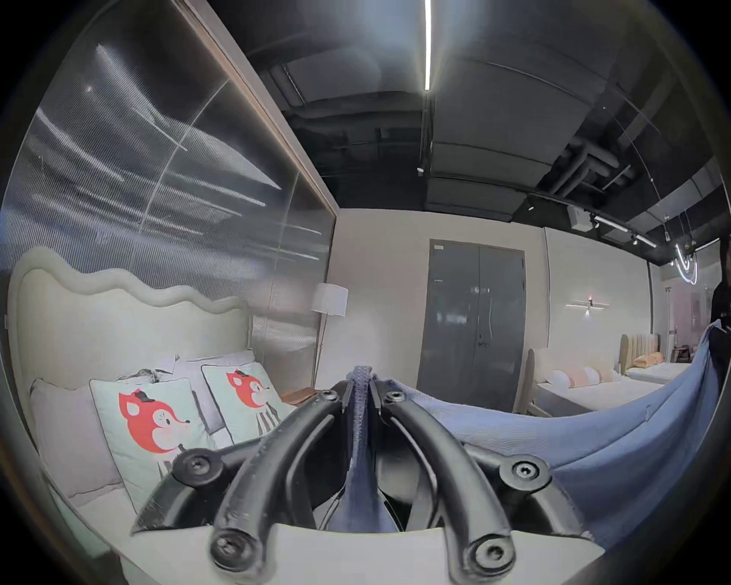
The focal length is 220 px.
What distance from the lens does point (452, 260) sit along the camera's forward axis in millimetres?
2737

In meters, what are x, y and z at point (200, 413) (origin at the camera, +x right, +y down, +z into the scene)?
(-0.696, 0.510, 0.637)

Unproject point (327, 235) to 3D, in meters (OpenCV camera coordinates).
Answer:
(-0.533, -0.786, 2.907)

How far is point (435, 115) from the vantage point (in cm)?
131.7

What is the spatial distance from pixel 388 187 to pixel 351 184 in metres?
0.603

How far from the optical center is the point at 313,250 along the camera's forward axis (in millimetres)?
2529

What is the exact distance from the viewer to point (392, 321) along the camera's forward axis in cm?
274.3

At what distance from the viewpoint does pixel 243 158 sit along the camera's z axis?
1180mm

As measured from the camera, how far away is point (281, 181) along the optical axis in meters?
1.686

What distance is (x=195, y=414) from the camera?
0.513 m

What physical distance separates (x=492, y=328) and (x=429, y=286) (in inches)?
40.51

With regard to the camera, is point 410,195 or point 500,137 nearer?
point 500,137

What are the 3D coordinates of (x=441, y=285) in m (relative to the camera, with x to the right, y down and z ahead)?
(0.987, -0.087, 2.711)

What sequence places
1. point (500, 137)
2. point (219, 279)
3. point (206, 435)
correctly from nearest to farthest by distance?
1. point (206, 435)
2. point (219, 279)
3. point (500, 137)

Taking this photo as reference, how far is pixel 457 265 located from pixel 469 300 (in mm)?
486

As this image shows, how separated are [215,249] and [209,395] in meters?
0.834

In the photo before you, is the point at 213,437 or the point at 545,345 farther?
the point at 545,345

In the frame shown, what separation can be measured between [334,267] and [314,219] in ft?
2.485

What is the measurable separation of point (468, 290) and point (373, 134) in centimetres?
257.2

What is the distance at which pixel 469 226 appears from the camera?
2763 mm

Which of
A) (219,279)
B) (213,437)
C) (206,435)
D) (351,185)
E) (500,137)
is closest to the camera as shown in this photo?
(206,435)

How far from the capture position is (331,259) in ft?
9.911
